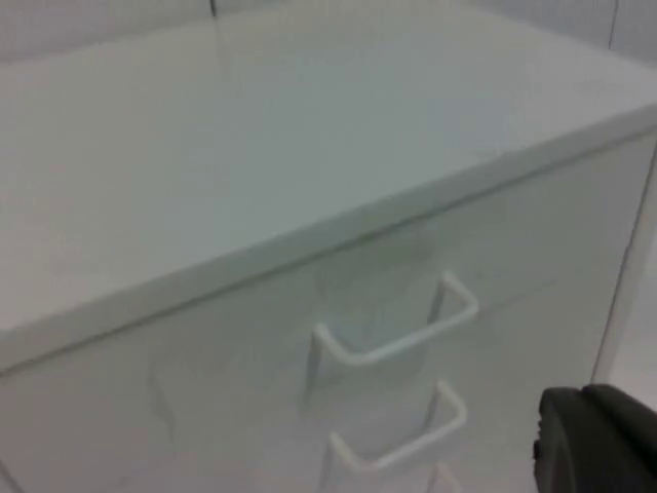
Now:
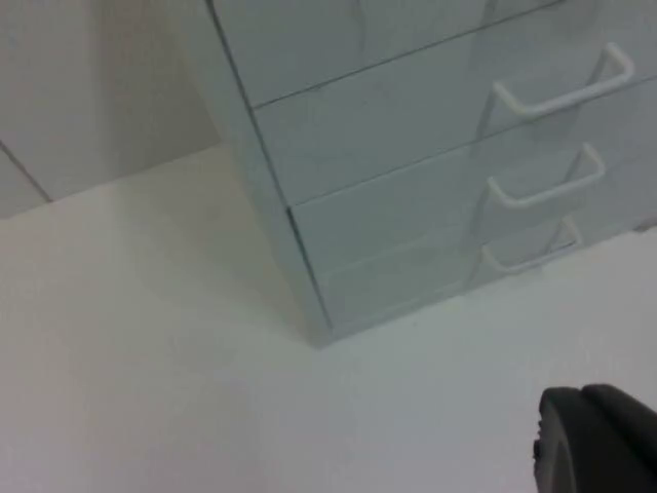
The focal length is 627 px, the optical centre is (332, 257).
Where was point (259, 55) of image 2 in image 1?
[24, 472]
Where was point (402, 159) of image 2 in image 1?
out of view
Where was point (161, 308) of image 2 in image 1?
out of view
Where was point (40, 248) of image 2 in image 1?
out of view
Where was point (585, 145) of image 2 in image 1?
[427, 470]
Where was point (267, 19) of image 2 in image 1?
[30, 438]
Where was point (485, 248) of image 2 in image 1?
out of view
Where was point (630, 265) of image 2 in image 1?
out of view
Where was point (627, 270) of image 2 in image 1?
out of view
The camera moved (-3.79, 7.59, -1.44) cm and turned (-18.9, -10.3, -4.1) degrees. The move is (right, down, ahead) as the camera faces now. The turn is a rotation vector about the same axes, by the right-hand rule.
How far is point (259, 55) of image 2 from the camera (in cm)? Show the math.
In image 1: (24, 472)
Lens distortion: small
Without the rotation = (24, 472) rotated by (18.9, 10.3, 4.1) degrees = (160, 234)
Parallax in y = 234 - 55 = 179 px
Pixels from centre = 234 - 257 = -23 px
Depth = (focal length * move down - pixels from centre * move ahead) / parallax = (627 * 7.59 - (-23) * (-1.44)) / 179 = (4758.93 - 33.12) / 179 = 4725.81 / 179 = 26.4 cm
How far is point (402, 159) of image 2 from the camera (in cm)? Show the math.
In image 1: out of view, so can't triangulate
Depth by eye ≈ 35.5 cm
